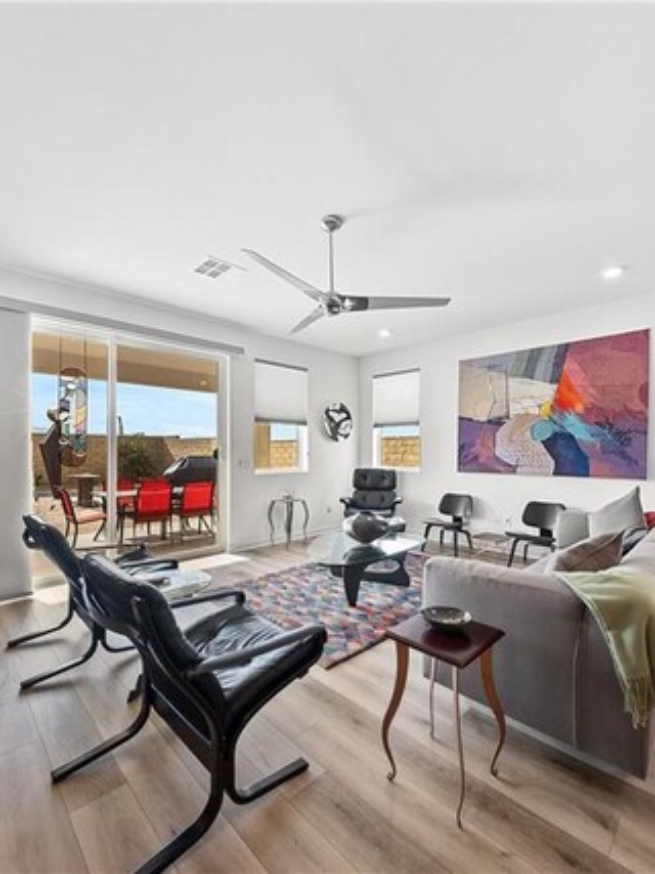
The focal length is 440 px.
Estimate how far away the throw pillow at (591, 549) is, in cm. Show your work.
Edge pixels: (552, 564), (623, 546)
Real span ≈ 35.4 cm
Span in the image = sqrt((623 - 552)^2 + (564 - 546)^2) = 73 px
Distance = focal length * real span / span in the image = 440 * 35.4 / 73 = 213.4 cm
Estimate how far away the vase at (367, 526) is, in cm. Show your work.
Edge pixels: (345, 528), (389, 528)
Real span ≈ 37.7 cm
Span in the image = 389 - 345 = 44 px
Distance = focal length * real span / span in the image = 440 * 37.7 / 44 = 377.0 cm
